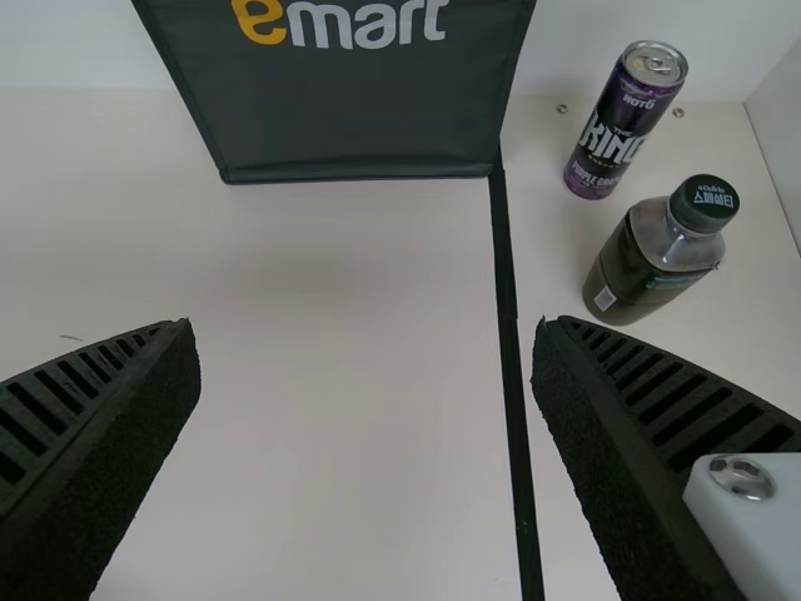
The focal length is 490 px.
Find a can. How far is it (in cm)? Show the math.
Location: (621, 119)
Opposite edges: (571, 190), (668, 45)
Span in the image = √((668 − 571)² + (190 − 45)²) = 174 px
Real span ≈ 15.5 cm
Depth = focal length × real span ÷ span in the image = 490 × 15.5 ÷ 174 = 43.6 cm
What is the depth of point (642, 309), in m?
0.428
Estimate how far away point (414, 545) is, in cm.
38.5
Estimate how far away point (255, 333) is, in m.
0.457
